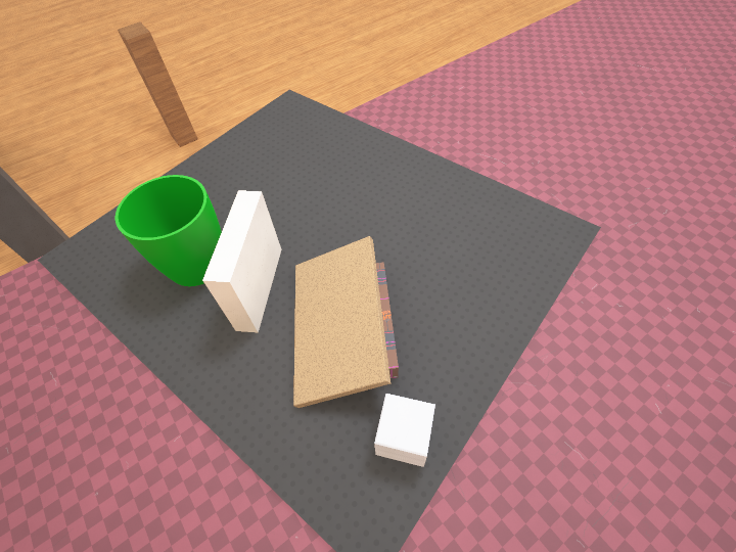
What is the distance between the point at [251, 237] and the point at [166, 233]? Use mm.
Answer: About 120 millimetres
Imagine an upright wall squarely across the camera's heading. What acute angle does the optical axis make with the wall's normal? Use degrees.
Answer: About 55 deg
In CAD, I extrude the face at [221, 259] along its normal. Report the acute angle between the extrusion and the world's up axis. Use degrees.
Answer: About 0 deg
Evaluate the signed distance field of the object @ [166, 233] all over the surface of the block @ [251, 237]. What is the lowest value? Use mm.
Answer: About 22 millimetres
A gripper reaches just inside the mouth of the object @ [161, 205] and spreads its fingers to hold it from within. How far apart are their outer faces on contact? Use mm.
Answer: About 69 millimetres
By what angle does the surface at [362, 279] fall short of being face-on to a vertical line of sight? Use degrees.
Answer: About 24 deg
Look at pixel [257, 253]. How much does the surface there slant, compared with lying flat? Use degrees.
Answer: About 90 deg
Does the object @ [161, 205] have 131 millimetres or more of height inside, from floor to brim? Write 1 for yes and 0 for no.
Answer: 0
